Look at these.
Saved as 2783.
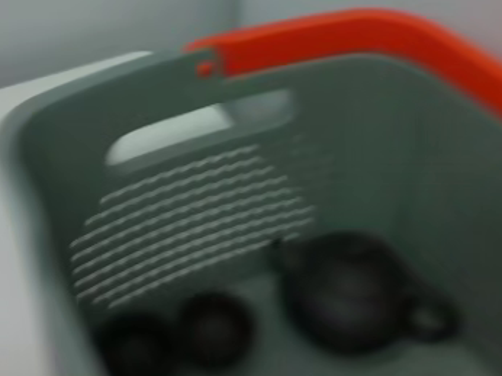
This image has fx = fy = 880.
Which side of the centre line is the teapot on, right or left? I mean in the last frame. right
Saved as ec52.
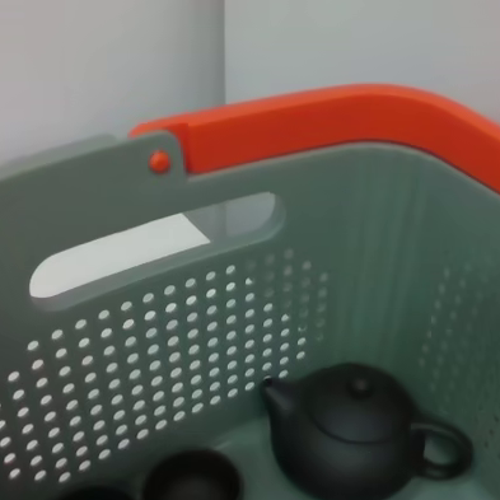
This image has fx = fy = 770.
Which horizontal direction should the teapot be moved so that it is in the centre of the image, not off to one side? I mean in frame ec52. left
